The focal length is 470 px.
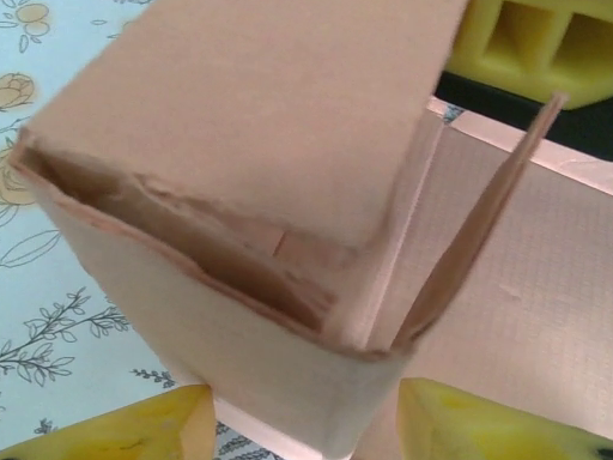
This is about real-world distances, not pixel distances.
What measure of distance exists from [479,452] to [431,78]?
0.171 feet

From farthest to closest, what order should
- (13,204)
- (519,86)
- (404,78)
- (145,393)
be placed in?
(13,204) → (145,393) → (519,86) → (404,78)

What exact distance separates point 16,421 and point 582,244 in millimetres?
199

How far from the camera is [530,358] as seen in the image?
6.12 inches

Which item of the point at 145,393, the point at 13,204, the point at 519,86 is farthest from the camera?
the point at 13,204

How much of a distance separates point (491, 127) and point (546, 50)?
13.3 cm

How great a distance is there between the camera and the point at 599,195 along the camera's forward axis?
0.610 feet

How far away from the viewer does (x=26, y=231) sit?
155 mm

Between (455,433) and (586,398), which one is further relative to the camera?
(586,398)

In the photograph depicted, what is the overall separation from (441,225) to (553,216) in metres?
0.045

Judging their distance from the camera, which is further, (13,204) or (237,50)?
(13,204)

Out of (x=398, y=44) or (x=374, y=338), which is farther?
(x=374, y=338)

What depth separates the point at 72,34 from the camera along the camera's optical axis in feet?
0.648

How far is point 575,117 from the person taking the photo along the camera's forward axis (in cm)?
7.6

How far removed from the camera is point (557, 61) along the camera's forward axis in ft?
0.240

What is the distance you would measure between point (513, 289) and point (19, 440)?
0.163m

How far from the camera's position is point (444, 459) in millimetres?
63

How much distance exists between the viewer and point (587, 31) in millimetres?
69

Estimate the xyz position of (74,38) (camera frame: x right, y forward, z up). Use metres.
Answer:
(-0.099, 0.197, 0.082)

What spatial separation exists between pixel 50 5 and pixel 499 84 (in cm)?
20.6

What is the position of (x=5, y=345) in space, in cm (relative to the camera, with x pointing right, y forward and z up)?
(-9.2, 13.9, -3.5)

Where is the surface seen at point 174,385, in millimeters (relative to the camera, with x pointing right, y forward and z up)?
(-40, 141, -47)

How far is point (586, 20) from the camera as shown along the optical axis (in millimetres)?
69
